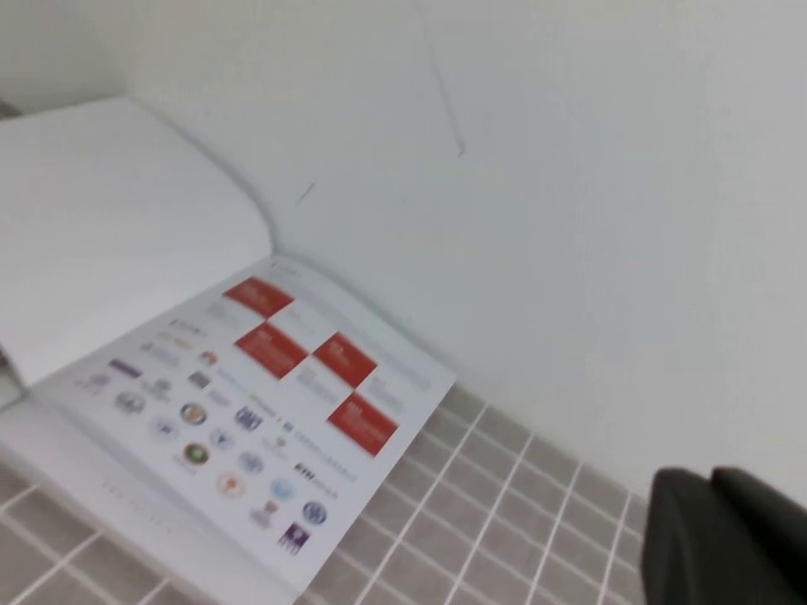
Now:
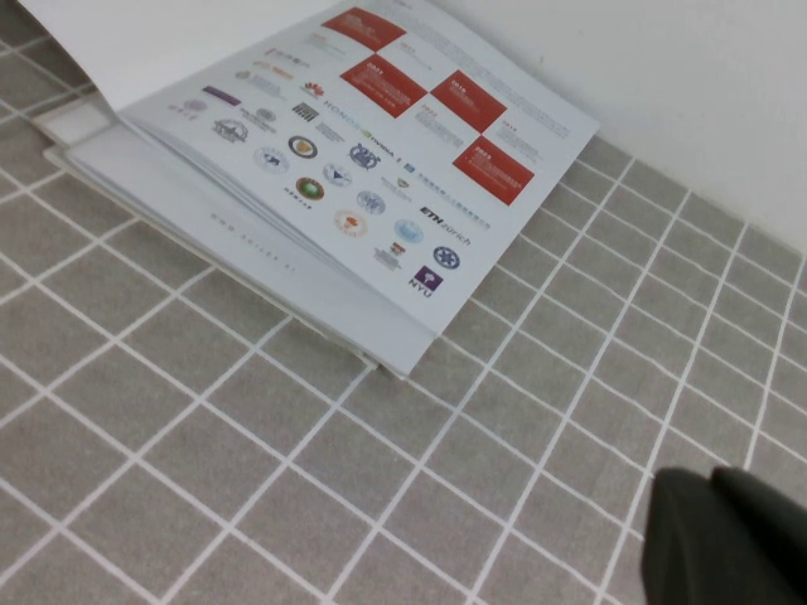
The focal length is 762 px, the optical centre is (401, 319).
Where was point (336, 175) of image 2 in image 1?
[221, 439]
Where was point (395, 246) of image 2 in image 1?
[269, 505]
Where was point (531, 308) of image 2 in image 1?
[389, 556]
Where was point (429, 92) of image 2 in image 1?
[311, 354]
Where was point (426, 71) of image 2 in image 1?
[310, 334]
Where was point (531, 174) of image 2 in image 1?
[396, 425]
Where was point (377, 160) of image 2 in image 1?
[260, 421]
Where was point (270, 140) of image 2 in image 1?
[164, 409]
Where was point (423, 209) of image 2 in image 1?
[297, 466]
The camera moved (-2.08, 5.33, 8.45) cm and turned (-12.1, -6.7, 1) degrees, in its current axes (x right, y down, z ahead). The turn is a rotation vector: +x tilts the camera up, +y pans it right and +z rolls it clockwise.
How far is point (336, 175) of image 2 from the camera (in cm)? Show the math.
In image 1: (221, 439)
Lens distortion: small
Corrected for the turn = (221, 439) rotated by (12.1, 6.7, -1) degrees = (315, 278)
Parallax in y = 278 - 175 = 103 px
Pixels from centre = 278 - 319 = -41 px
Depth = (focal length · move down - pixels from centre · move ahead) / parallax = (762 · 5.33 - (-41) · 8.45) / 103 = (4061.46 - (-346.45)) / 103 = 4407.91 / 103 = 42.8 cm
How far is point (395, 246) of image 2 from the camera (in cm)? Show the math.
In image 1: (269, 505)
Lens distortion: small
Corrected for the turn = (269, 505) rotated by (12.1, 6.7, -1) degrees = (364, 340)
Parallax in y = 340 - 246 = 94 px
Pixels from centre = 340 - 319 = 21 px
Depth = (focal length · move down - pixels from centre · move ahead) / parallax = (762 · 5.33 - 21 · 8.45) / 94 = (4061.46 - 177.45) / 94 = 3884.01 / 94 = 41.3 cm
